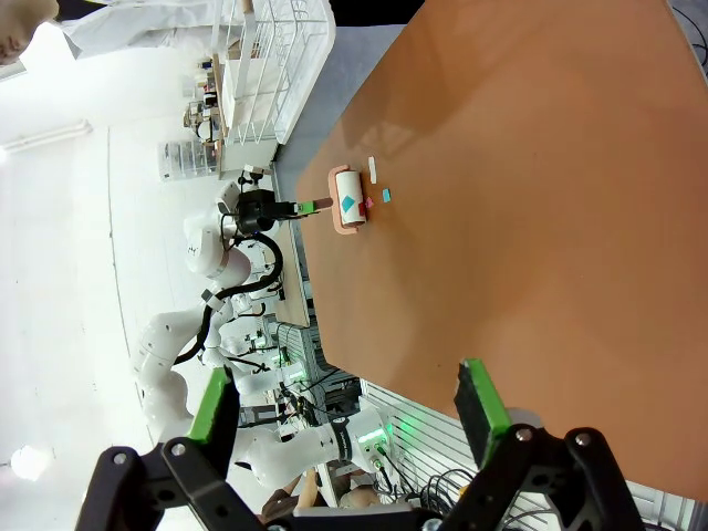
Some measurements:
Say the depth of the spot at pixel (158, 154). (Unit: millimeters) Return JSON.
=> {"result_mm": 4651}
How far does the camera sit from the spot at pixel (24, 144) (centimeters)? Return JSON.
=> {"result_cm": 384.6}
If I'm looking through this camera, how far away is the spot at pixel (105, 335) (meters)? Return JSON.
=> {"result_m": 4.164}
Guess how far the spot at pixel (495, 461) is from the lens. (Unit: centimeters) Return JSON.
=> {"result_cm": 8.8}
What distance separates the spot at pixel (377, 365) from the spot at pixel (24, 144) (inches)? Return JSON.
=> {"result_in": 224.7}
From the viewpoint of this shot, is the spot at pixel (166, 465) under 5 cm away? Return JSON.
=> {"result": false}
